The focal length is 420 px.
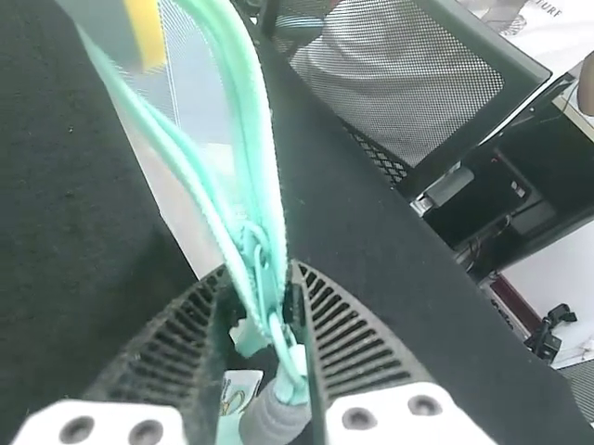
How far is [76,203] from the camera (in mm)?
306

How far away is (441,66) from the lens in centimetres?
54.8

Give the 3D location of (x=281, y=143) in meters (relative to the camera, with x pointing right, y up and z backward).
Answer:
(-0.011, 0.079, -0.456)

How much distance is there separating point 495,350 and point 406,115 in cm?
36.9

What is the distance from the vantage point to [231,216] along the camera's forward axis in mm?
129

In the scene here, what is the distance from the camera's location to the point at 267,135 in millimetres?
121

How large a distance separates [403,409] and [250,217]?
0.233 feet

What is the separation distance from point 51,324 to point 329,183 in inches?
11.46

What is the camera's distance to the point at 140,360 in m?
0.091

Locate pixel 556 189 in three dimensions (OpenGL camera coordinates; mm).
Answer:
(862, 88, -1381)

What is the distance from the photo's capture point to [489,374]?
406mm

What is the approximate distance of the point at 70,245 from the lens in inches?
11.31

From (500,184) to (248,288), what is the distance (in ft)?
5.049

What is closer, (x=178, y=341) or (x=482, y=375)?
(x=178, y=341)

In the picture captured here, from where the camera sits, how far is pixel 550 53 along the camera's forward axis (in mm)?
512

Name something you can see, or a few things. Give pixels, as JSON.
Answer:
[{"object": "mesh chair", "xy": [408, 82]}, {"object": "pouch", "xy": [200, 110]}]

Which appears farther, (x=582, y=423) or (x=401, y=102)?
(x=401, y=102)
